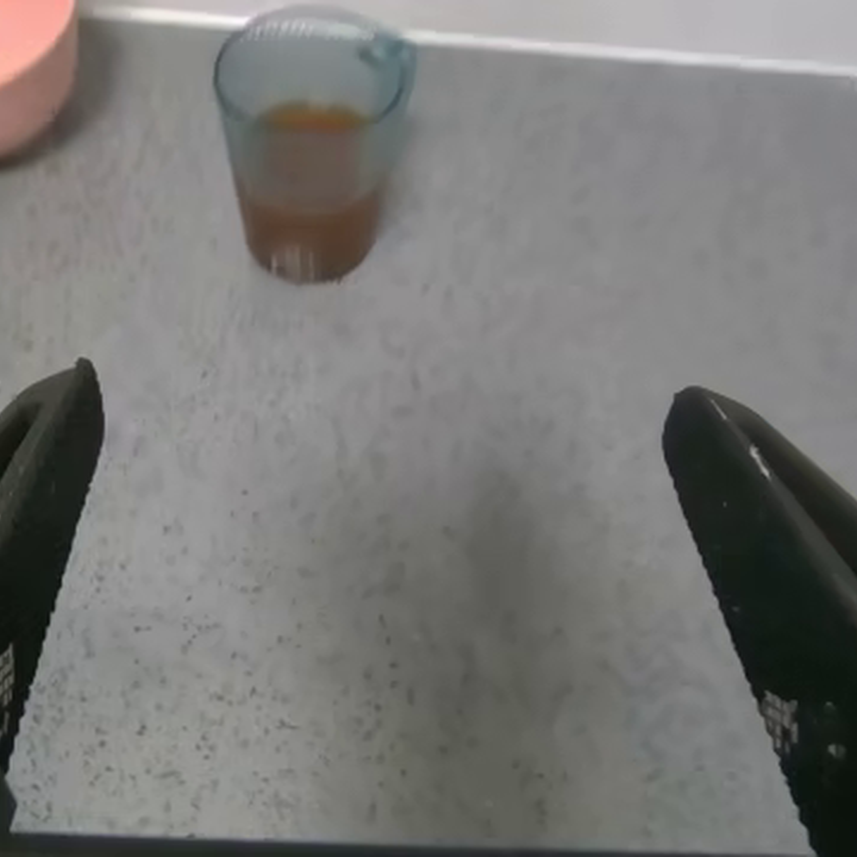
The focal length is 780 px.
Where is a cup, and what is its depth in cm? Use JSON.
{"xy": [313, 67], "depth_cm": 37.3}
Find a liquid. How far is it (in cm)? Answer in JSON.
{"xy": [308, 213], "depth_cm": 36.4}
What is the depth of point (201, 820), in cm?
30.3
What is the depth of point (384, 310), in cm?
41.2
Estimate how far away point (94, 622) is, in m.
0.337
